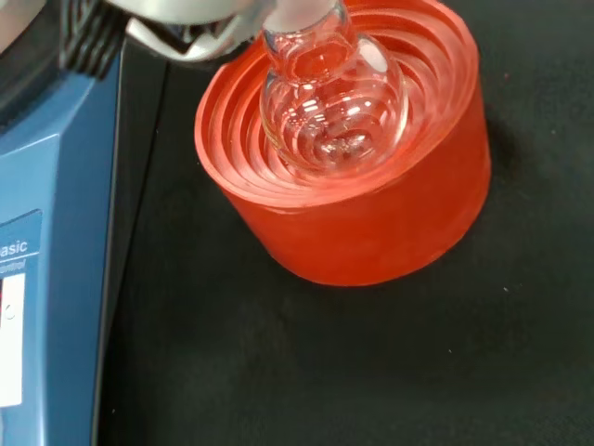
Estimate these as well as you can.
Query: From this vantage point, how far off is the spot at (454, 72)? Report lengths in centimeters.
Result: 17.4
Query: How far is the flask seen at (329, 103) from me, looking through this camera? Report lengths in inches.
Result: 7.2
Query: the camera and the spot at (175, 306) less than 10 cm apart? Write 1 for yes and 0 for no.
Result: 0
